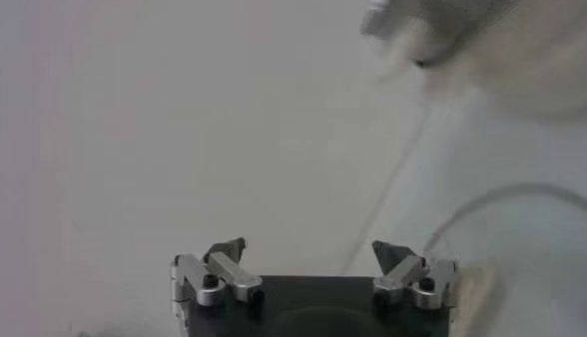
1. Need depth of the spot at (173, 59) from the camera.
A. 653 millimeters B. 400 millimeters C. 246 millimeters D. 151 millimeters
A
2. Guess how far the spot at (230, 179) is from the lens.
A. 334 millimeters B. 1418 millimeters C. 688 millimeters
C
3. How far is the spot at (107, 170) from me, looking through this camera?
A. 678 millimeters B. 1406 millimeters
A
